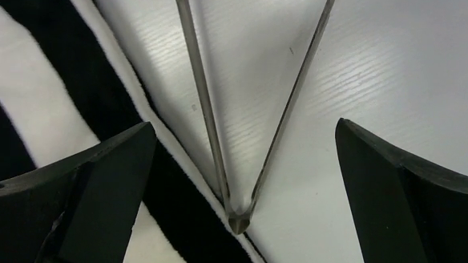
For alignment with the striped cloth @ (71, 91), is a left correction of the hand required?
yes

Moving forward 4.6 centimetres along where it's aimed, does the hand stay short of the striped cloth @ (71, 91)?
yes

